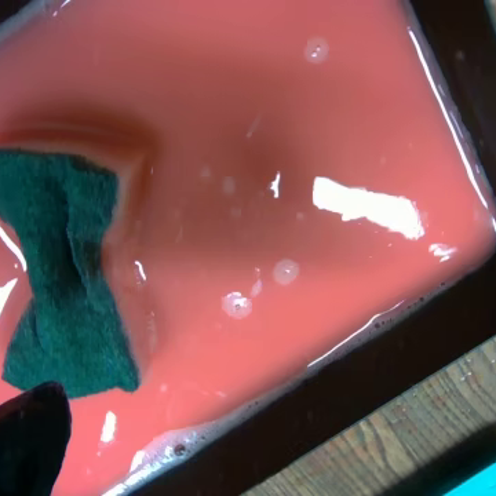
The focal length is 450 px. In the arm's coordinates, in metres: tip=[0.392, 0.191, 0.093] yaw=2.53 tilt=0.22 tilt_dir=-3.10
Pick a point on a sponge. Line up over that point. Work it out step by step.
Sponge: pixel (47, 192)
Going straight down, the gripper lands at: (245, 260)
Error right in the image ≈ -0.063 m
Error up in the image ≈ 0.034 m
Image right, in the arm's axes = (cos(yaw), sin(yaw)) = (cos(2.53), sin(2.53)) = (-0.819, 0.574)
Image up, in the arm's axes = (-sin(yaw), cos(yaw)) = (-0.574, -0.819)
Move = error right × image right + error up × image up = -0.063 × (-0.819, 0.574) + 0.034 × (-0.574, -0.819) = (0.032, -0.064) m
New position = tip + move = (0.392, 0.191) + (0.032, -0.064) = (0.424, 0.127) m
Length of the move = √(0.032² + (-0.064)²) = 0.072 m
Lined up before the move (within 0.02 m)? 0.072 ≥ 0.02, so no
